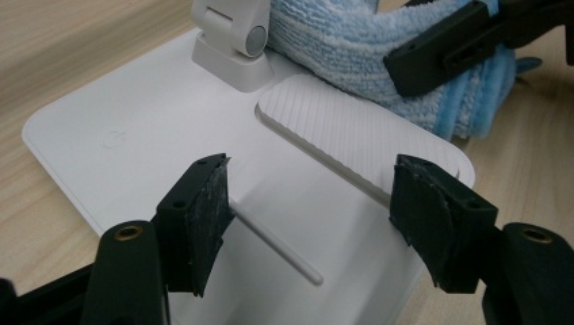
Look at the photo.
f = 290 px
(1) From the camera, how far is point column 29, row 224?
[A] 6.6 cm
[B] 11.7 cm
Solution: B
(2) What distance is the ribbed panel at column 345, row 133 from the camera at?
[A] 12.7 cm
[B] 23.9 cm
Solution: A
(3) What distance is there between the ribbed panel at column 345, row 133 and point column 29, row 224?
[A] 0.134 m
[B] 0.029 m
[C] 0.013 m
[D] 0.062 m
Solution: A
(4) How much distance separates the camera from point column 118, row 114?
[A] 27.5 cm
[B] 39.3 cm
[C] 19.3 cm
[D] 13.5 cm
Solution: D
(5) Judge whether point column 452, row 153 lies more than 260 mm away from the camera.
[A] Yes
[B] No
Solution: B
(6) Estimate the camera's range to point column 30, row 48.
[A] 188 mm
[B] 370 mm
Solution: A
